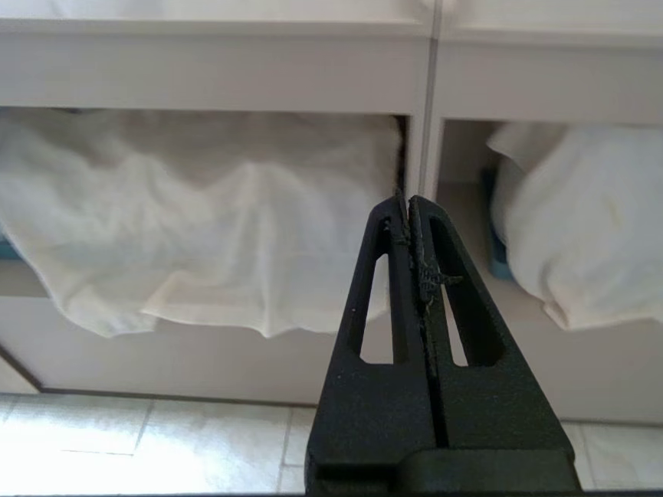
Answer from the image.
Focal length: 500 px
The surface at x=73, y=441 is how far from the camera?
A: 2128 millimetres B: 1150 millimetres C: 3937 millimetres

B: 1150 millimetres

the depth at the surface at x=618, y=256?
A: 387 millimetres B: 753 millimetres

B: 753 millimetres

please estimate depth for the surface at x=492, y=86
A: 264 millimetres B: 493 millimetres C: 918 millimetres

B: 493 millimetres

